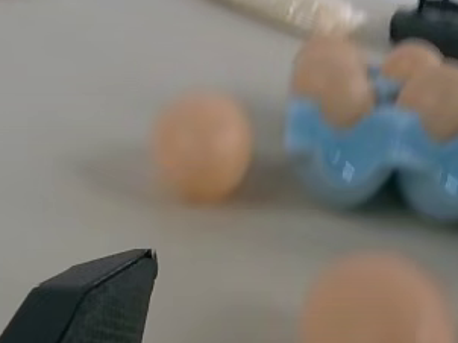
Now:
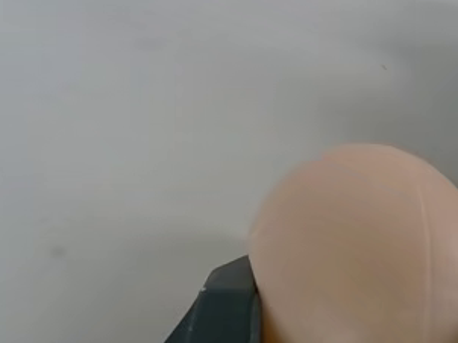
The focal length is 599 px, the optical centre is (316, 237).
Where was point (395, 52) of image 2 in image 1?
[268, 119]
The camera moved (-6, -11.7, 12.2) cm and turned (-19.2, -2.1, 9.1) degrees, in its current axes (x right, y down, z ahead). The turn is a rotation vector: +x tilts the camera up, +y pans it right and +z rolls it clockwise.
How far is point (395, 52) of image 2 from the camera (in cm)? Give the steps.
Match in image 1: (268, 119)
Lens distortion: small
Corrected for the turn = (268, 119) rotated by (19.2, 2.1, -9.1) degrees = (247, -103)
Shift in y = -103 − 52 = -155 px
Pixels from centre = -103 − 237 = -340 px
Depth = (focal length × move down − pixels from centre × move ahead) ÷ shift = (599 × (-11.7) − (-340) × 12.2) ÷ (-155) = (-7008.3 − (-4148)) ÷ (-155) = -2860.3 ÷ (-155) = 18.5 cm
